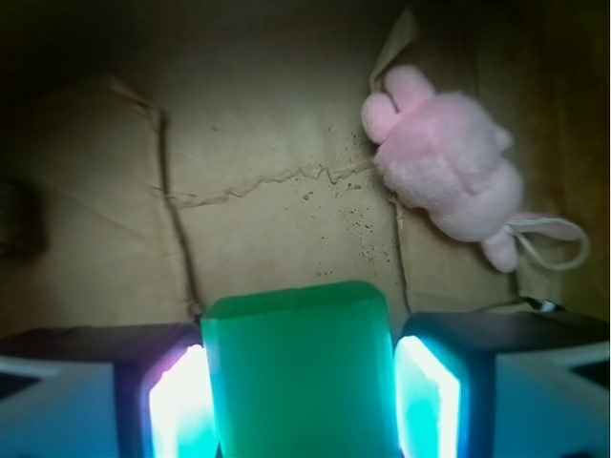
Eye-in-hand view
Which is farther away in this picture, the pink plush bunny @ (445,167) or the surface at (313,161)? The surface at (313,161)
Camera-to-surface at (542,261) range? 14.5 centimeters
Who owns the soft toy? Can't tell from the photo
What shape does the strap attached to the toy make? A loop
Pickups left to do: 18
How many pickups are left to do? 18 pickups
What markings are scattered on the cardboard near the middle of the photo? Small dark specks
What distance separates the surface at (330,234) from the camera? 16.1 centimeters
